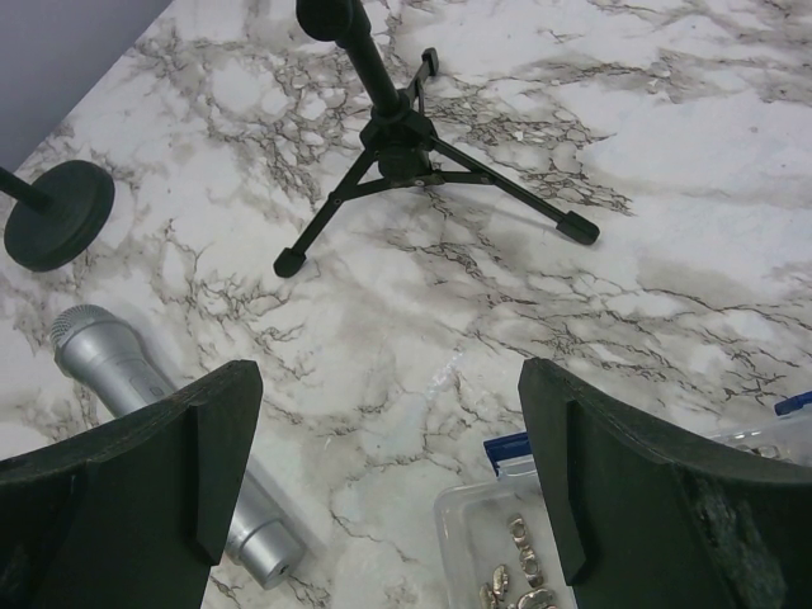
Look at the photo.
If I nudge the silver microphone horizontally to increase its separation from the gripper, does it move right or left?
left
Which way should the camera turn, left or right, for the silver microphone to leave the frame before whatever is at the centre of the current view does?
right
